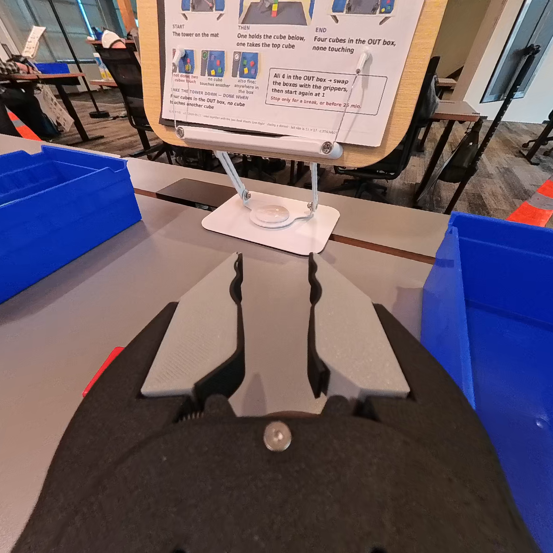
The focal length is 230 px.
<question>Give me the range from the camera to the grey table at x=89, y=299. Give it in inches. Digits only.</question>
<answer>11.6</answer>
<question>Distance from camera: which is greater, point x=515, y=298 or the white stand at x=269, y=224?</question>
<answer>white stand at x=269, y=224</answer>
<question>I'd like the distance from the camera to the instruction sheet at x=278, y=65. Give it in inches. Digits only.</question>
<answer>10.1</answer>
<question>How far back from the lens is point x=329, y=19, in inches? Digits only.</question>
<answer>9.1</answer>
